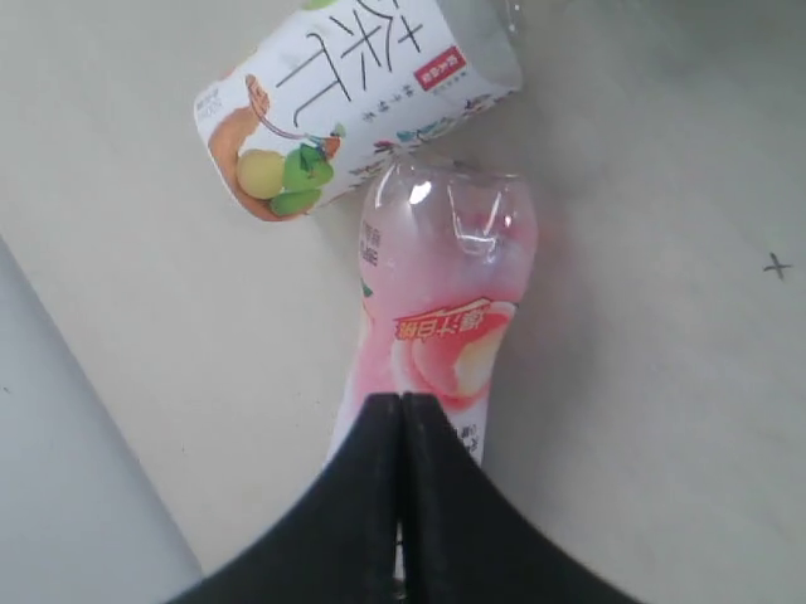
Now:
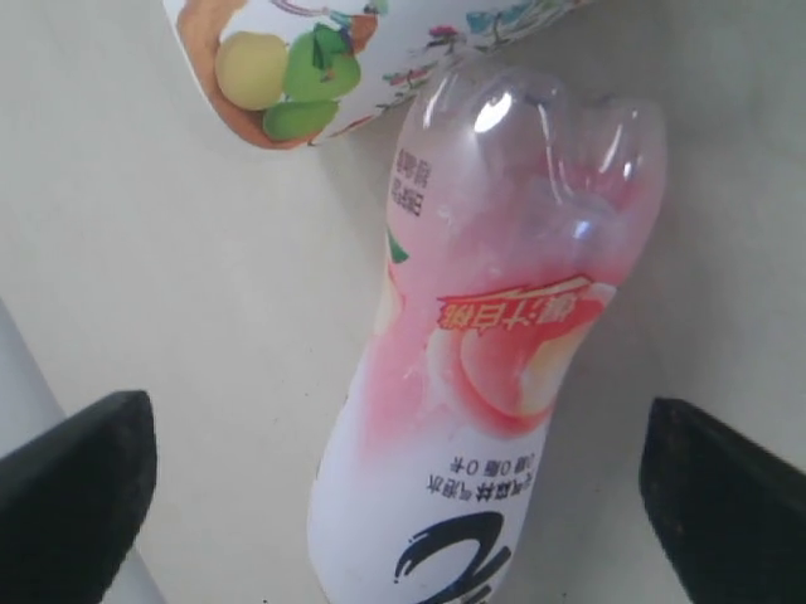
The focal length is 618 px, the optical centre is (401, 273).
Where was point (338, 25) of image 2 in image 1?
[315, 144]
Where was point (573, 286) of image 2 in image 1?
[479, 304]
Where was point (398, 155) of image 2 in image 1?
[362, 224]
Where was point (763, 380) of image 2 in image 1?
[640, 362]
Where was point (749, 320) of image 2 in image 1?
[625, 319]
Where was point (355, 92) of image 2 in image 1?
[331, 182]
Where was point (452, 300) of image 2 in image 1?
[402, 319]
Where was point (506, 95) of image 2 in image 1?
[427, 181]
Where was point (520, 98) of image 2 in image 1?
[437, 182]
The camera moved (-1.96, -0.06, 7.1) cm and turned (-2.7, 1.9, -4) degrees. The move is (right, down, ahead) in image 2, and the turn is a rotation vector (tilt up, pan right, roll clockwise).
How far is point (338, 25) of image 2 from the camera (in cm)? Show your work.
In image 1: (315, 144)
Lens distortion: small
Corrected for the turn = (315, 144) rotated by (2.7, -1.9, 4) degrees = (303, 106)
Parallax in y = 106 - 25 = 81 px
Pixels from centre = 106 - 273 = -167 px
Depth = (focal length * move down - pixels from centre * move ahead) / parallax = (618 * (-0.06) - (-167) * 7.1) / 81 = (-37.08 - (-1185.7)) / 81 = 1148.62 / 81 = 14.2 cm
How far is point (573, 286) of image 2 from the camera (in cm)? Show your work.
In image 1: (479, 304)
Lens distortion: small
Corrected for the turn = (479, 304) rotated by (2.7, -1.9, 4) degrees = (457, 279)
Parallax in x = 457 - 573 = -116 px
Pixels from centre = 457 - 401 = 56 px
Depth = (focal length * move right - pixels from centre * move ahead) / parallax = (618 * (-1.96) - 56 * 7.1) / (-116) = (-1211.28 - 397.6) / (-116) = -1608.88 / (-116) = 13.9 cm
